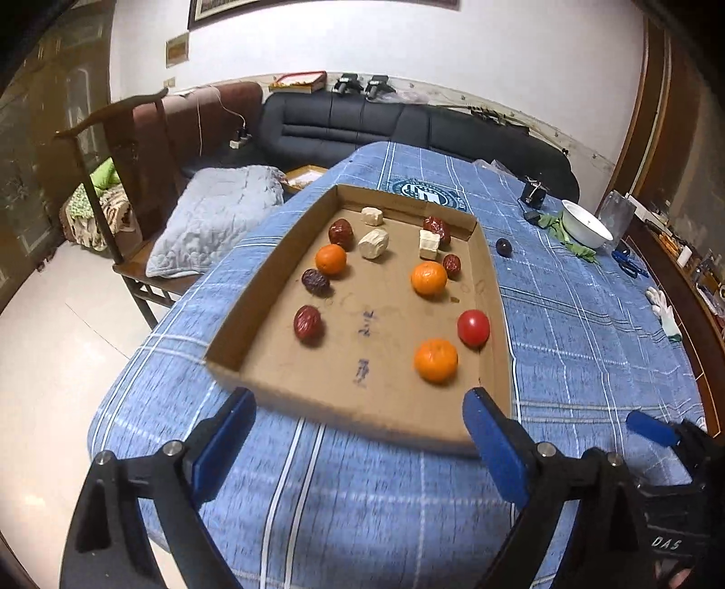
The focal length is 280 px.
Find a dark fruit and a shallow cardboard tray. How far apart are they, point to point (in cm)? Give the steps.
Dark fruit: pixel (308, 320), depth ≈ 20.8 cm
Shallow cardboard tray: pixel (358, 383), depth ≈ 19.5 cm
Offset across the image ≈ 5.9 cm
Depth offset = 20.8 − 19.5 = 1.3 cm
Total distance = √(offset across the image² + depth offset²) = √(5.9² + 1.3²) = 6.0 cm
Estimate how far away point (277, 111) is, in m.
1.21
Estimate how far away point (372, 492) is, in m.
0.14
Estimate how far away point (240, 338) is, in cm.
19.3
